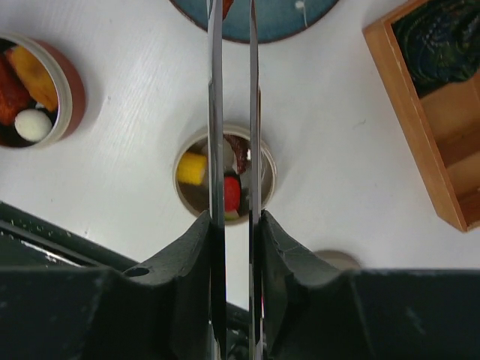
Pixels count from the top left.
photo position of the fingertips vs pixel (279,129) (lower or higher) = lower
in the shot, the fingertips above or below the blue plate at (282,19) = below
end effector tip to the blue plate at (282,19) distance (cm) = 23
